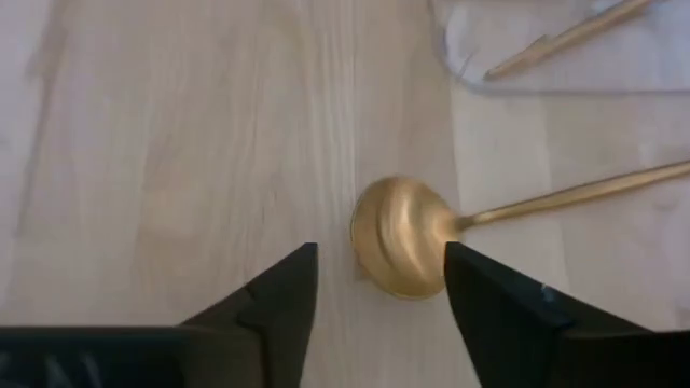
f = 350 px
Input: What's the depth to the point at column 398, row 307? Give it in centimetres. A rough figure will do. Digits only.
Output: 15
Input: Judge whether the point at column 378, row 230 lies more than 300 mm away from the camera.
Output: no
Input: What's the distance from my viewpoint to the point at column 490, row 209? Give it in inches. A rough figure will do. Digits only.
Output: 6
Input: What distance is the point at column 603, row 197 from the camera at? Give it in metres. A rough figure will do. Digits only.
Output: 0.16
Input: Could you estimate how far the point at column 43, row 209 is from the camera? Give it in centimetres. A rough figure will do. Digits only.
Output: 15
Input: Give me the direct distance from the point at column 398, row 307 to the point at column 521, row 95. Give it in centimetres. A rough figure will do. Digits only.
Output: 12
